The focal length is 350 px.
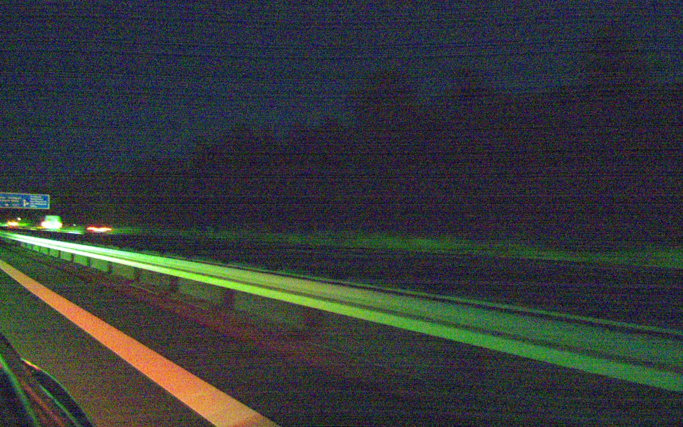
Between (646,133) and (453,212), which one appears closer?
(646,133)

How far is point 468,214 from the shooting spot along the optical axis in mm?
26734

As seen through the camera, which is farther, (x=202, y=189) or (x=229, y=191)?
(x=202, y=189)

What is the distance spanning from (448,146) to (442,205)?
4428 millimetres

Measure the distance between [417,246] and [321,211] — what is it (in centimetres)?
1393

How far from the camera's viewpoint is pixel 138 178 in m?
67.5

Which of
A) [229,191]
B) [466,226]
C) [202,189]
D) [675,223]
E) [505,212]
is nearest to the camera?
[675,223]

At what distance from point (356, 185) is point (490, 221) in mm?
11739

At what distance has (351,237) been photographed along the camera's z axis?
28.1 m

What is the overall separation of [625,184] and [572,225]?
359 cm

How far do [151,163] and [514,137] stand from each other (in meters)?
65.4

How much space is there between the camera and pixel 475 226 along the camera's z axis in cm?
2509

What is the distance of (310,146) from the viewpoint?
4645cm

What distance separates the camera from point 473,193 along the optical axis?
1044 inches

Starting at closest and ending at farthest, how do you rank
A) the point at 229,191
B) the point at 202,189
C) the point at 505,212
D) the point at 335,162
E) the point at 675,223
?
the point at 675,223 < the point at 505,212 < the point at 335,162 < the point at 229,191 < the point at 202,189

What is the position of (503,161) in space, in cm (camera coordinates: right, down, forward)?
(1247, -366, 2649)

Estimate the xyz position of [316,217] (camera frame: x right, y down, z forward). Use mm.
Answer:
(-2135, 555, 37892)

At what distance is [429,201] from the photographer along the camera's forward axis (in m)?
28.2

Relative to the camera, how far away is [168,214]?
59464mm

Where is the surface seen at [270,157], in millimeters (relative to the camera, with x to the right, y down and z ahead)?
(-8676, -7071, 47117)

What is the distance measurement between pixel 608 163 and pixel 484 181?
7076 millimetres

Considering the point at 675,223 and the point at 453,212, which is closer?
the point at 675,223

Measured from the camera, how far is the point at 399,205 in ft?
97.1
